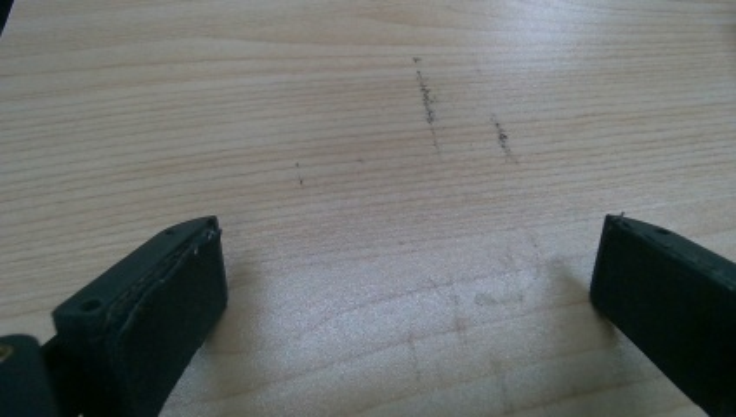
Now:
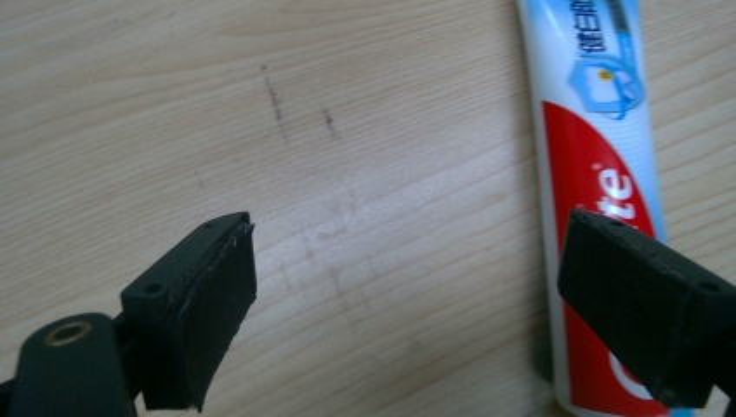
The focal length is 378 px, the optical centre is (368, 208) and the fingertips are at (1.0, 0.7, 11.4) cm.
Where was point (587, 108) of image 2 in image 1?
out of view
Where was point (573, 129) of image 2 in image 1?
out of view
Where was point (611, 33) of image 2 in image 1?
out of view
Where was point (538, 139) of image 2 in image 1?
out of view
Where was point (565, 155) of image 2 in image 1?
out of view
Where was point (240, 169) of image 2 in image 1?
[364, 173]
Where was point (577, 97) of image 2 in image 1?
out of view
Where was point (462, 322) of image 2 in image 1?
out of view
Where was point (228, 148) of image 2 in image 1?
[351, 143]
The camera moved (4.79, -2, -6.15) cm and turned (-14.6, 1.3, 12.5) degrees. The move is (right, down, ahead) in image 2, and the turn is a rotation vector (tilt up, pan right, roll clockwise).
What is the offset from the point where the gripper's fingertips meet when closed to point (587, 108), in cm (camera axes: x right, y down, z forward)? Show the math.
Match in image 1: out of view, so can't triangulate
Depth ≈ 13.7 cm
Right of the camera = (x − centre x) × depth / focal length = (587 − 368) × 13.7 / 378 = 7.9 cm
Down from the camera = (y − centre y) × depth / focal length = (108 − 208) × 13.7 / 378 = -3.6 cm
From the fingertips = (right, down, depth) − fingertips = (7.9, -3.6, 13.7) − (1.0, 0.7, 11.4) = (6.9, -4.3, 2.3) cm
Between the fingers? no
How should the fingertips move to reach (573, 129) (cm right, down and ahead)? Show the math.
Match in image 1: out of view, so can't triangulate
Depth ≈ 13.6 cm
Right of the camera = (x − centre x) × depth / focal length = (573 − 368) × 13.6 / 378 = 7.4 cm
Down from the camera = (y − centre y) × depth / focal length = (129 − 208) × 13.6 / 378 = -2.8 cm
From the fingertips = (right, down, depth) − fingertips = (7.4, -2.8, 13.6) − (1.0, 0.7, 11.4) = (6.4, -3.5, 2.2) cm
Between the fingers? no
